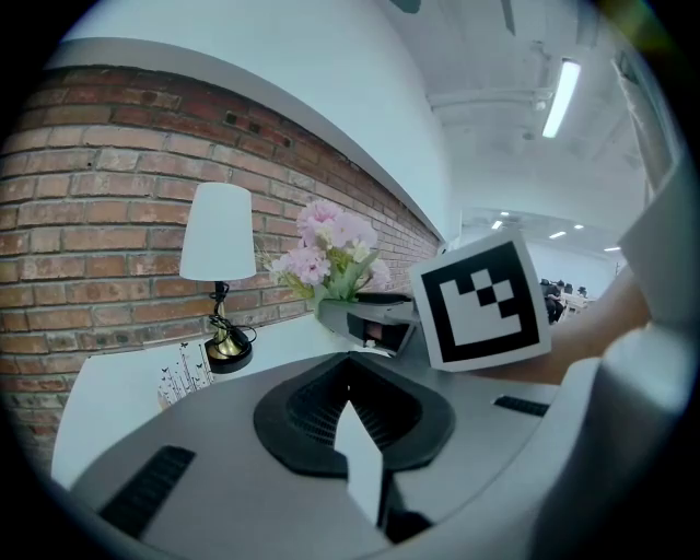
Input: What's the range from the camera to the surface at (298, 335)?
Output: 503 mm
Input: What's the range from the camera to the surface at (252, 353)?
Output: 351 mm
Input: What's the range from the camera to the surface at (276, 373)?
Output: 81 mm
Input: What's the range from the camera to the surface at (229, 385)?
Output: 65 mm
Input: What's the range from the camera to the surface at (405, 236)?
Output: 1354 mm
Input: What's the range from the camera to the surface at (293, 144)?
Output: 452 mm
